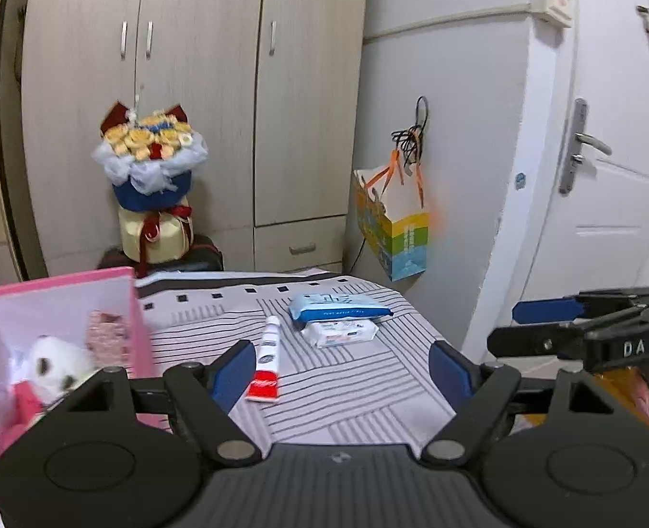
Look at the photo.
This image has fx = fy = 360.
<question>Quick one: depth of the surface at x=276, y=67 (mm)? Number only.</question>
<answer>948</answer>
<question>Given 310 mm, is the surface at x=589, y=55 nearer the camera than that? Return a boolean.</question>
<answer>False</answer>
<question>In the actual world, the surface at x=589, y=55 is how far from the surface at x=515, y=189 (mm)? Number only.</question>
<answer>393</answer>
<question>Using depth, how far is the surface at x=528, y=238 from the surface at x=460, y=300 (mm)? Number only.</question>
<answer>221</answer>
